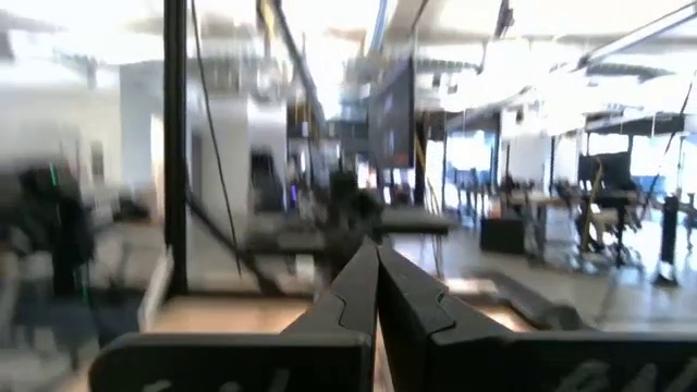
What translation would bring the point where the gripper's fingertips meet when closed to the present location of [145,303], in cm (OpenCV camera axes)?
(-40.3, 18.6, 58.1)

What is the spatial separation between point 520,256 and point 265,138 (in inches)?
169.96

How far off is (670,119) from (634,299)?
2.528 metres

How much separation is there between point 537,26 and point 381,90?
4525 millimetres

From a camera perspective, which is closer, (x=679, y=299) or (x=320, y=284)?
(x=320, y=284)

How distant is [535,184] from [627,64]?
1994mm

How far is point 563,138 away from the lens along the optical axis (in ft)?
17.191

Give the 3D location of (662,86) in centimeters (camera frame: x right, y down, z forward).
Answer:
(431.7, -152.9, 476.7)

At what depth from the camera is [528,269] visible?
4565 millimetres

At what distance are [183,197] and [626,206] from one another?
5.564 metres

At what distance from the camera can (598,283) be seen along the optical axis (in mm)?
4042

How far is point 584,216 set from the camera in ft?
15.841

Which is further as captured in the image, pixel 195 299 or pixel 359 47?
pixel 359 47

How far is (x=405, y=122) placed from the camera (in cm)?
114.6

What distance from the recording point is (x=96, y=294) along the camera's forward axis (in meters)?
0.785

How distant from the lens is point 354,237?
1.978 feet

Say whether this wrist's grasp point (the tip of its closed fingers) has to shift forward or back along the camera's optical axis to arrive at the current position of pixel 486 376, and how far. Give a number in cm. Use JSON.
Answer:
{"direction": "back", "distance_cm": 7.0}

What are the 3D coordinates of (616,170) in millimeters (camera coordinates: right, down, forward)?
(3556, -373, 4584)

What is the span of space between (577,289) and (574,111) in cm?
286.2

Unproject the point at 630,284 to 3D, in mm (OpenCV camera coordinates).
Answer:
(3270, 985, 4020)

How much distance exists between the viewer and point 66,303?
768 mm

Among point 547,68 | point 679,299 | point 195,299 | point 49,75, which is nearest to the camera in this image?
point 195,299

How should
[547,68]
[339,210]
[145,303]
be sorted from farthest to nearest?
[547,68] > [145,303] > [339,210]

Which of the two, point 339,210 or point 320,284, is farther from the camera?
point 320,284

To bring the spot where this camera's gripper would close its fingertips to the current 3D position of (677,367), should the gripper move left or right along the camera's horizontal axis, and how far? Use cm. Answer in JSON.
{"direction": "right", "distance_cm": 2.2}

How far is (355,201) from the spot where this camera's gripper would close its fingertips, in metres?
0.534

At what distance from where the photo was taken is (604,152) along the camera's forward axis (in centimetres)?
463.7
